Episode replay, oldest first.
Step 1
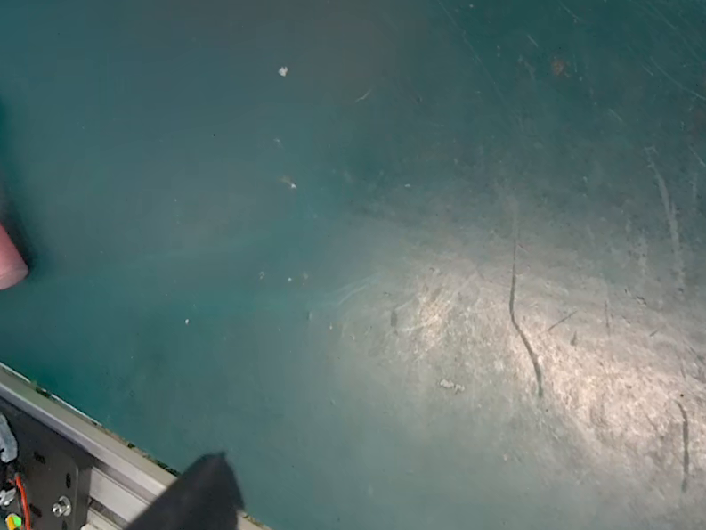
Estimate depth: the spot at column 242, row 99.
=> 37.7 centimeters
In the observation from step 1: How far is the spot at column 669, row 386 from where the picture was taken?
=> 25.5 centimeters
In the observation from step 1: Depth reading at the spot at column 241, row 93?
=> 37.7 centimeters
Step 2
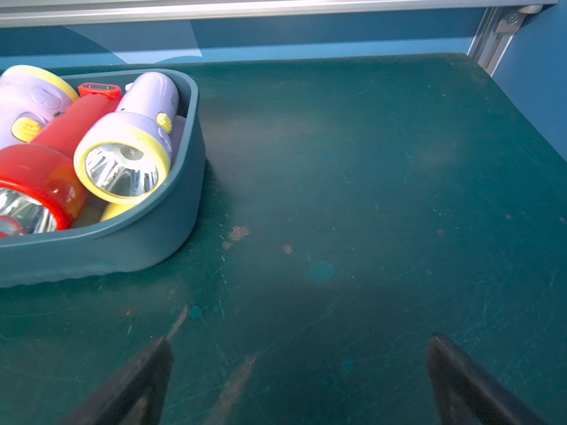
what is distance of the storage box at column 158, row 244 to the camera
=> 17.6 centimeters
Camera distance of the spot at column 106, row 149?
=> 15.8 centimeters
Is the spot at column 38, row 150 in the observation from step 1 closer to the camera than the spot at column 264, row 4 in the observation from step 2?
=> no
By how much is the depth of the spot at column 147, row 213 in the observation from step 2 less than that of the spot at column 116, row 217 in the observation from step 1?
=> 31.3 centimeters
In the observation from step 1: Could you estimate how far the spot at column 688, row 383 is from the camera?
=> 25.0 centimeters
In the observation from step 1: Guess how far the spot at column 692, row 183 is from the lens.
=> 23.4 centimeters
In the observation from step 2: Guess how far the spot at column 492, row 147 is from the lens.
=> 27.3 centimeters
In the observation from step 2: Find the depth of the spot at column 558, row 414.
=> 14.0 centimeters
